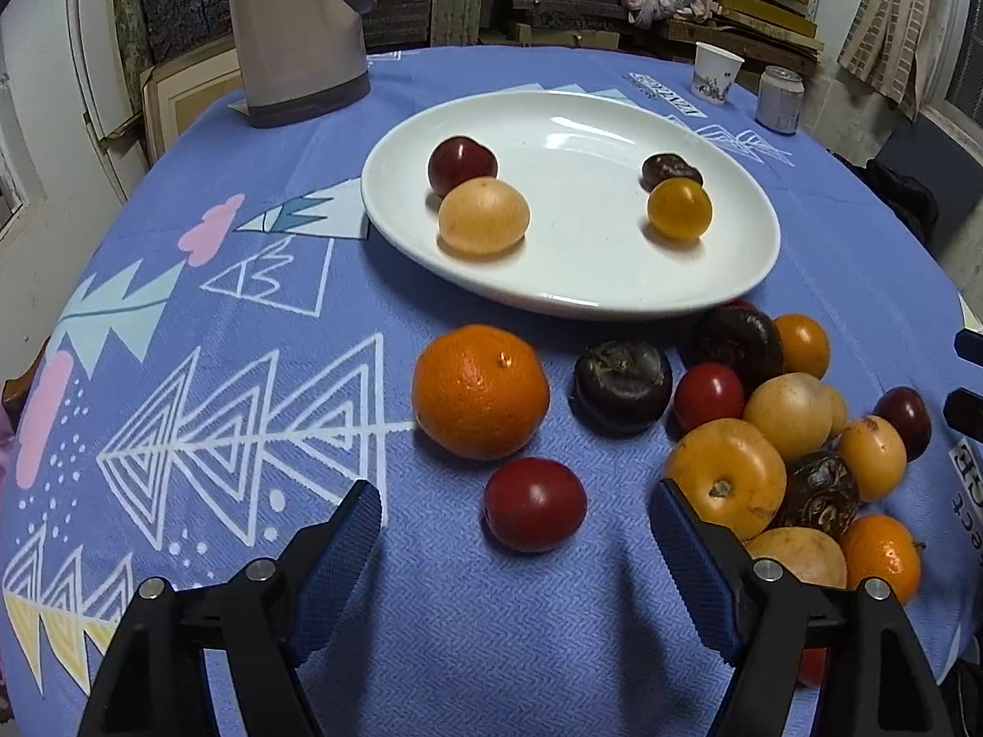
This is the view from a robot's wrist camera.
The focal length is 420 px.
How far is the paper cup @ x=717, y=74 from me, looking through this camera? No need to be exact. Estimated at 42 centimeters.
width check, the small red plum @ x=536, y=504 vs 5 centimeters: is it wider Nope
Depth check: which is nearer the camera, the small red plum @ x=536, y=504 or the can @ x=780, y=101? The small red plum sits closer.
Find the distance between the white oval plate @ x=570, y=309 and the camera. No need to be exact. It's about 16 centimeters away.
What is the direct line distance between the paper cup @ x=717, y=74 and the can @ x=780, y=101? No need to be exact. It's about 9 centimeters.
